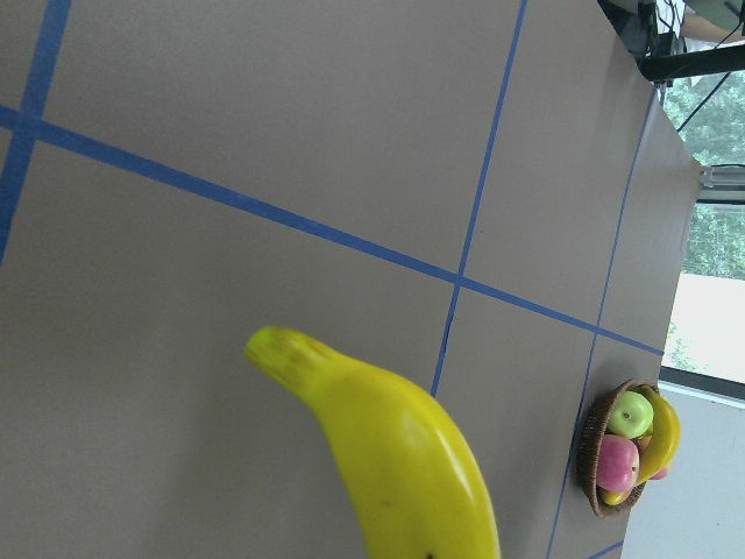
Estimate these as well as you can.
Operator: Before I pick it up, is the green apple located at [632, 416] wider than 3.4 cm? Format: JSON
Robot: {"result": true}
